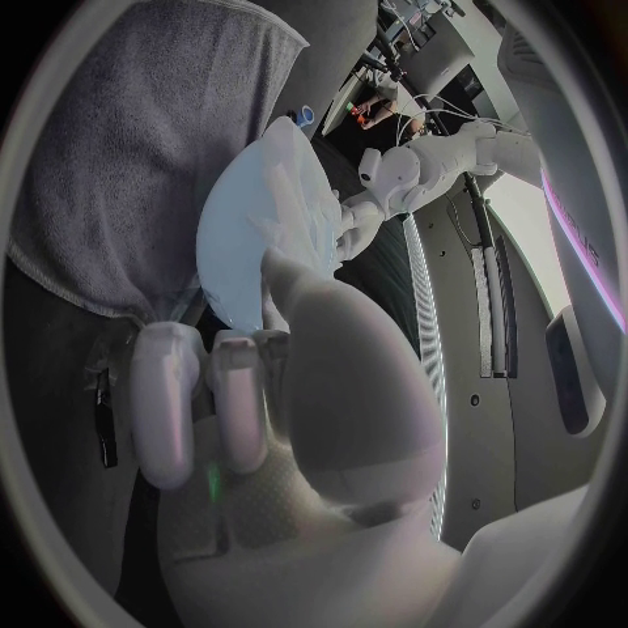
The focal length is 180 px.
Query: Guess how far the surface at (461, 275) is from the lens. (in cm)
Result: It's 140 cm away.
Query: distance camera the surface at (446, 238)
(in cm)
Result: It's roughly 167 cm from the lens.
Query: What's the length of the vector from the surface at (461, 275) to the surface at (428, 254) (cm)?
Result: That's roughly 55 cm.
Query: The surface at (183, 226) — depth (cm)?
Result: Approximately 15 cm.
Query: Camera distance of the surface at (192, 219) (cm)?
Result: Roughly 16 cm.
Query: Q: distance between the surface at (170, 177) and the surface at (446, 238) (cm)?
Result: They're about 246 cm apart.
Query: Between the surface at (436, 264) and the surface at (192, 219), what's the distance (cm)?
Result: 228 cm or so.
